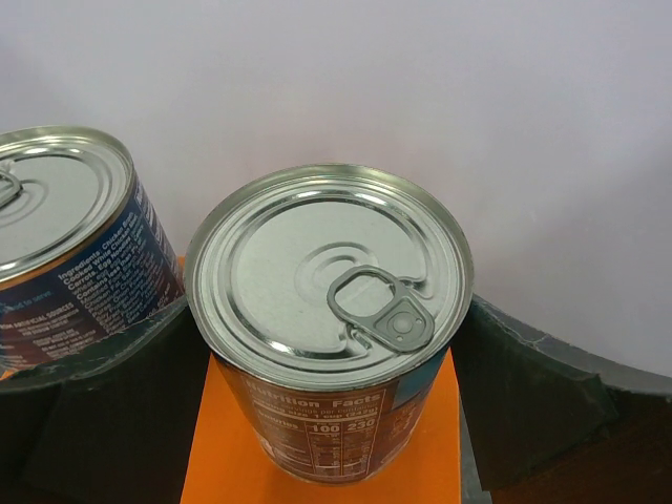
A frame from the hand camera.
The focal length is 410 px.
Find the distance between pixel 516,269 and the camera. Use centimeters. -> It's about 38.9 centimeters away.
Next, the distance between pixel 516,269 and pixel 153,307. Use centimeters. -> They're about 33.1 centimeters apart.
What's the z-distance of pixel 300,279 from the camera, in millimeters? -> Looks like 114 millimeters.
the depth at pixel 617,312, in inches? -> About 16.3 inches from the camera.
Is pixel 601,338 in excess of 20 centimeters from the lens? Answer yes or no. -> Yes
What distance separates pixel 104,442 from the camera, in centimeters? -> That's 7.5 centimeters.
